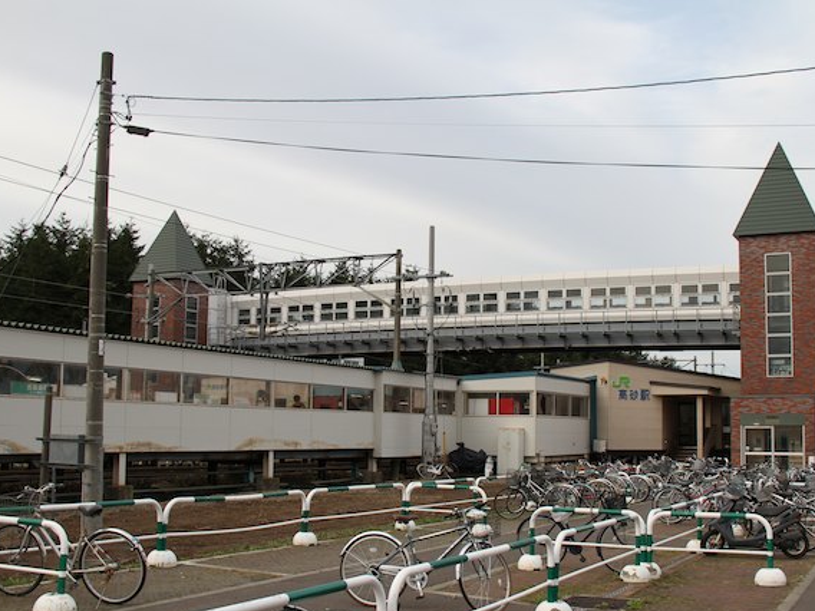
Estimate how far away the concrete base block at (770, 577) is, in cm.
1009.4
